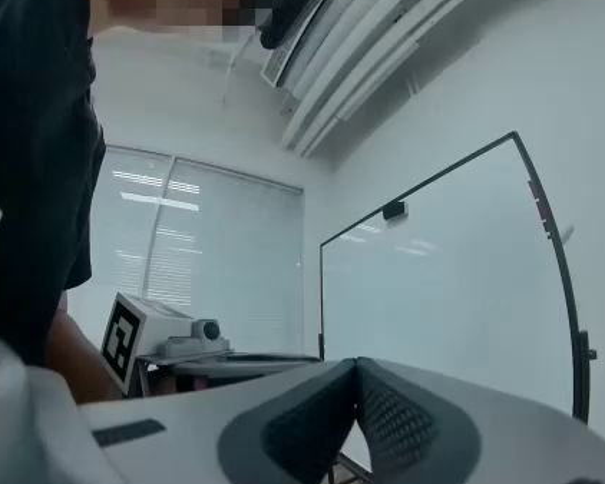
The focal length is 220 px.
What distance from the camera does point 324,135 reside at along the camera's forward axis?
1806 mm

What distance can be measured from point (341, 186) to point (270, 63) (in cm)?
118.9

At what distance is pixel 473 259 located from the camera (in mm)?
514

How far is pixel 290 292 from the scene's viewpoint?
5.501 feet

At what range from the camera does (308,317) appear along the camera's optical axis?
1653 mm

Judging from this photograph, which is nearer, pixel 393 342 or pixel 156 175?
pixel 393 342

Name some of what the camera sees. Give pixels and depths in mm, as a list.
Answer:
- board (450, 288): 570 mm

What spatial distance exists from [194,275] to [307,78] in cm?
161.9

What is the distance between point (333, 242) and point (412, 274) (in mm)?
625

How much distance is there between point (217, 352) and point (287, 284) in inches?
59.50

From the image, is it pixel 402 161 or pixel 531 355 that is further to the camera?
pixel 402 161

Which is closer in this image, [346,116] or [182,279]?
[182,279]

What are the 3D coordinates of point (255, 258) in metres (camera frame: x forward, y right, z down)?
(1.657, -0.353, 0.122)

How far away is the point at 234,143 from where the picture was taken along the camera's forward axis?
1838 mm

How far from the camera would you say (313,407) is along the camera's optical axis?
0.07m

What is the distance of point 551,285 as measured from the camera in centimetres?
30.0

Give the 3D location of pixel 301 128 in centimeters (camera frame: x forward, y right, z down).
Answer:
(187.3, -3.6, -103.1)

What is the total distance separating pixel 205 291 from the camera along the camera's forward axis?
1460 mm
